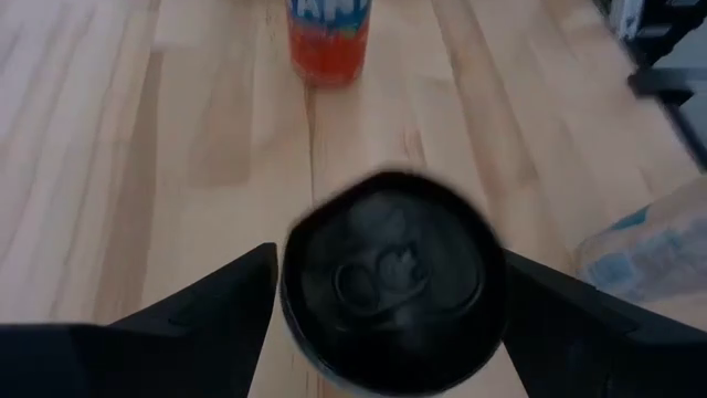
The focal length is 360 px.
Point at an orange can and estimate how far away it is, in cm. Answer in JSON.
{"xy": [327, 22], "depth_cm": 25.4}
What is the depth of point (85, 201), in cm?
25.2
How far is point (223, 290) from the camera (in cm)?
7.0
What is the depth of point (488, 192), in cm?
28.1
